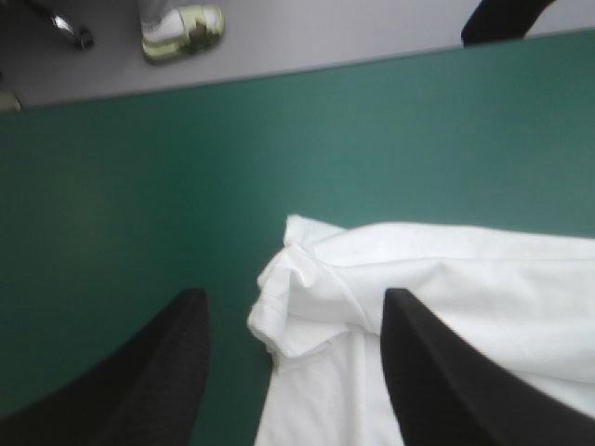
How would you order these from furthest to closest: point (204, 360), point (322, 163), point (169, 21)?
point (169, 21) > point (322, 163) > point (204, 360)

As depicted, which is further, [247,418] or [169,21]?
[169,21]

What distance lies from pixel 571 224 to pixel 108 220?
38.8 centimetres

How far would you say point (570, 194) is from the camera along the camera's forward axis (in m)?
0.391

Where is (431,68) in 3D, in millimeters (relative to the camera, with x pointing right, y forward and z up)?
(132, 441, 126)

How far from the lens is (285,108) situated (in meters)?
0.432

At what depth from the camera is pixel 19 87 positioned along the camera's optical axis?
137.8 cm

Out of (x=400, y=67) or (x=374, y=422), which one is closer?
(x=374, y=422)

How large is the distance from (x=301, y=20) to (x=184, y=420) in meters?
1.469

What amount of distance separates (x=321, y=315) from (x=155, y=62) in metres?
1.247

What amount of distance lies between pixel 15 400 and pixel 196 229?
0.610 feet

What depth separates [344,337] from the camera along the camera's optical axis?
34.4 centimetres

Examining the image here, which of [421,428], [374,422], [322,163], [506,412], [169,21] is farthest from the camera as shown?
[169,21]

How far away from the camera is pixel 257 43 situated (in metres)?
1.409

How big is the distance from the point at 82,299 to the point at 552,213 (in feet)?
1.289

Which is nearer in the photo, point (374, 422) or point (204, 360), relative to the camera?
point (204, 360)

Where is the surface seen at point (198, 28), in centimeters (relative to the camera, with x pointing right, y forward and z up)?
(-27.6, 134.3, 50.0)

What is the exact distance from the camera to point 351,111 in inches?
16.84

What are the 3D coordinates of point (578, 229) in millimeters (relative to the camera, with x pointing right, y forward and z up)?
(233, 379, -24)

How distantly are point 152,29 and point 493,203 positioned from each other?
121.8 centimetres

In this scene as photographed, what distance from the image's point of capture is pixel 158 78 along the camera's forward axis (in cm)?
137.1

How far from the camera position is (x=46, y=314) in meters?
0.375

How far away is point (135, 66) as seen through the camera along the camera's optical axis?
4.559 ft
